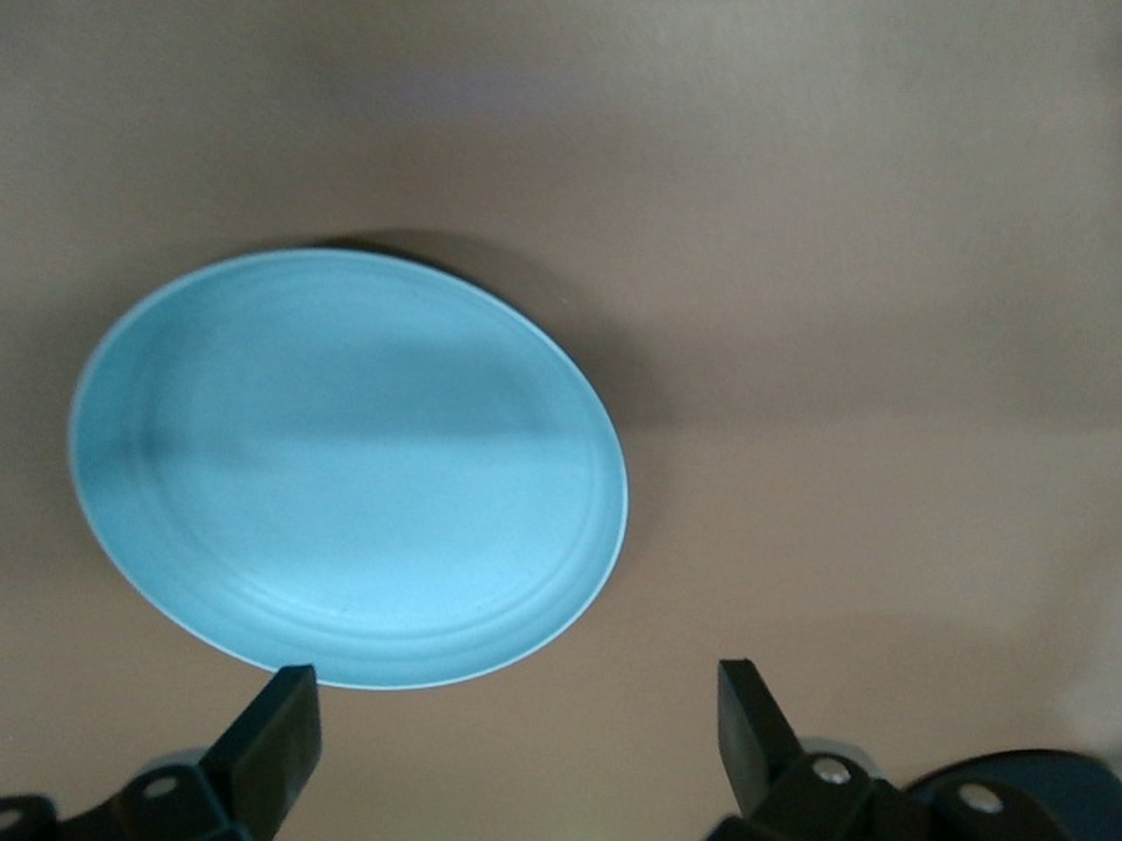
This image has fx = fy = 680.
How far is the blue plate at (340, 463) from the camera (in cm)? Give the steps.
Real size ≈ 20.0 cm
Opposite edges: (75, 399), (621, 535)
Apparent size = √((621 - 75)² + (535 - 399)²) = 563 px
Distance from the camera = focal length × real size / apparent size = 680 × 20.0 / 563 = 24.2 cm
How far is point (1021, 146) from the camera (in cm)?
21.2
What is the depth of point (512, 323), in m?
0.23
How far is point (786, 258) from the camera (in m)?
0.23
